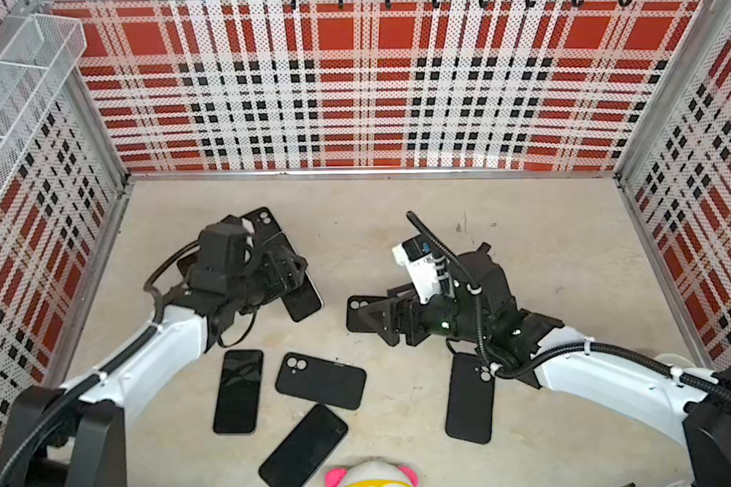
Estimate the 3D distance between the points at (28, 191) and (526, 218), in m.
0.980
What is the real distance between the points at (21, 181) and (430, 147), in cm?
83.3
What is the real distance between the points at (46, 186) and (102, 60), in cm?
26.5
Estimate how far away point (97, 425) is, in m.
0.433
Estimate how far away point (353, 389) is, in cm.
91.6
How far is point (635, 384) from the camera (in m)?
0.510
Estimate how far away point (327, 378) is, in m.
0.919
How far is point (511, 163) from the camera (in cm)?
127.3
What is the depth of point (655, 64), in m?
1.056
